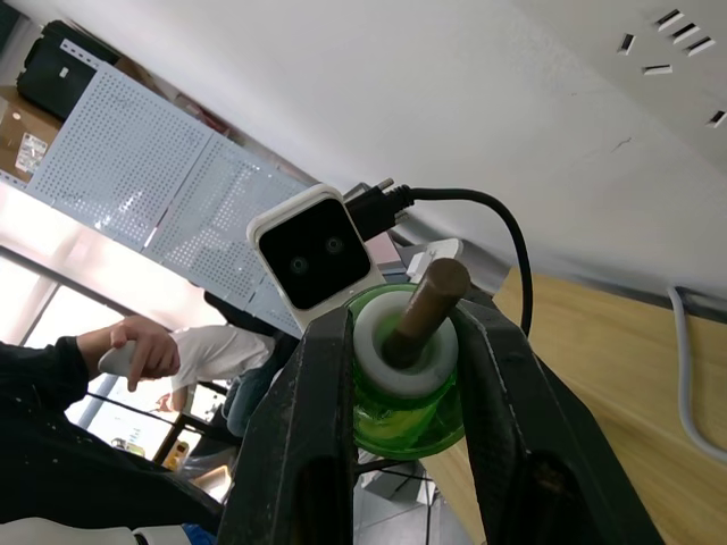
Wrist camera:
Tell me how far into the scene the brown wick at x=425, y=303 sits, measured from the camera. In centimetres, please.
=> 7.4 centimetres
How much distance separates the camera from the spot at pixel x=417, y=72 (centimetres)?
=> 34.6 centimetres
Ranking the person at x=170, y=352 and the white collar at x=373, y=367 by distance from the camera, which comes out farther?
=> The person
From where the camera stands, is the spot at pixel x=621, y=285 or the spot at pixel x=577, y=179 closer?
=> The spot at pixel x=577, y=179
